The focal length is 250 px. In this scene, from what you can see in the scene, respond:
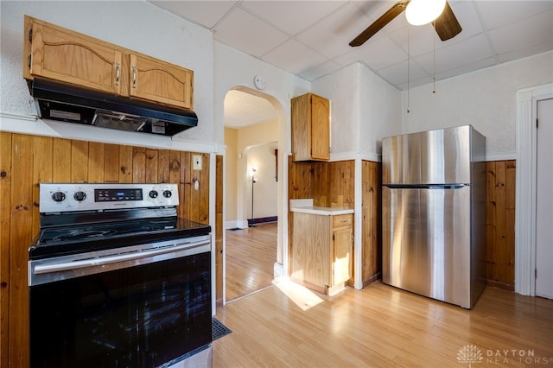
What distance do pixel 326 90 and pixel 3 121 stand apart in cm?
290

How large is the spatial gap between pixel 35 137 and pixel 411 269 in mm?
3266

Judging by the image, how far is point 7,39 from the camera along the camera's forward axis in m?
1.36

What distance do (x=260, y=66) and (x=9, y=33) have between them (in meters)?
1.95

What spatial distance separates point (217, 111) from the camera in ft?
7.69

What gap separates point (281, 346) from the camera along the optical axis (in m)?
1.77

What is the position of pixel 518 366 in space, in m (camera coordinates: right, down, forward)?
(1.54, 1.17, 1.57)

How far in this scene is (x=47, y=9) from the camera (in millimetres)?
1476

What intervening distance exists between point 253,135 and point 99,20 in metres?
4.63

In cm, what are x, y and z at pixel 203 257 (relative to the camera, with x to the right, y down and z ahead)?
(-43, 44, 146)

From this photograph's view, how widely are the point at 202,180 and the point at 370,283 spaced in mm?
2249

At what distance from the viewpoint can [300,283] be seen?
290 centimetres

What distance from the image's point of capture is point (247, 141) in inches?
253

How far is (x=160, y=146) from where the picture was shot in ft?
6.16

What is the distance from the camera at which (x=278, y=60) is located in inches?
107

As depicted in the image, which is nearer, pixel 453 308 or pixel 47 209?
pixel 47 209

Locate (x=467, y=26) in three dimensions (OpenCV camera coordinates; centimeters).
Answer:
(166, -137, 214)

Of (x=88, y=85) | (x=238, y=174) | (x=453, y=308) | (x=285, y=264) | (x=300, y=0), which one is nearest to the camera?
(x=88, y=85)

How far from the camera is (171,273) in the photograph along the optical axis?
52.7 inches

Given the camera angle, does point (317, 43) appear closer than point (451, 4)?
No

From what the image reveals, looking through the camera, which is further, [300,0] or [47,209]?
[300,0]

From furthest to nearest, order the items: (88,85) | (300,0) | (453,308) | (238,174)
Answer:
1. (238,174)
2. (453,308)
3. (300,0)
4. (88,85)

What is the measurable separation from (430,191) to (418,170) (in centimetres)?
24
